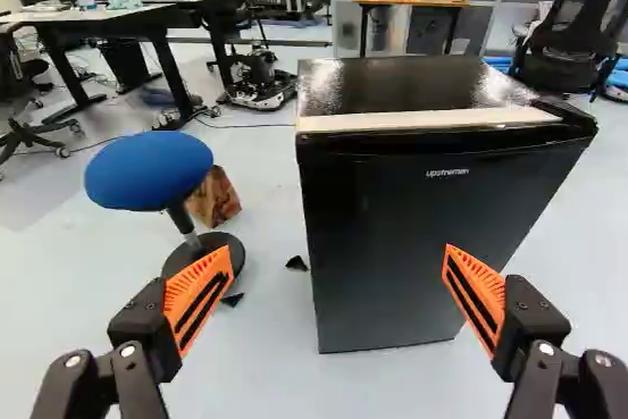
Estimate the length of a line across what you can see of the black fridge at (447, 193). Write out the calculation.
Physical size ≈ 45.6 cm
Edges: (303, 208), (564, 181)
Apparent size = √((564 - 303)² + (208 - 181)²) = 262 px
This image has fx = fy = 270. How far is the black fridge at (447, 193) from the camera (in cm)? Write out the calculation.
Depth = focal length × physical size / apparent size = 270 × 45.6 / 262 = 47.0 cm
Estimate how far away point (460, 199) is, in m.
0.47
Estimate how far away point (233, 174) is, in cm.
163.5
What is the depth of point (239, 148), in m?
1.86
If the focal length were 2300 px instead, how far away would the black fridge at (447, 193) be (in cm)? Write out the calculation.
Depth = focal length × physical size / apparent size = 2300 × 45.6 / 262 = 400.3 cm
